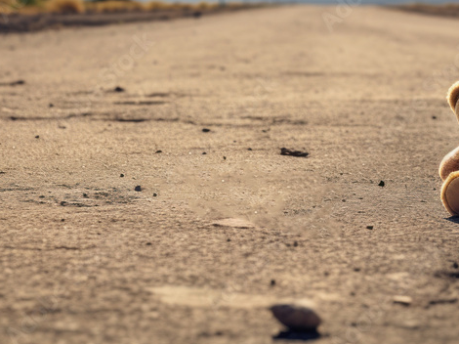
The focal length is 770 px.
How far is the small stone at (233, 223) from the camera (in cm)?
398.8
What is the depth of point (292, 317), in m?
2.629
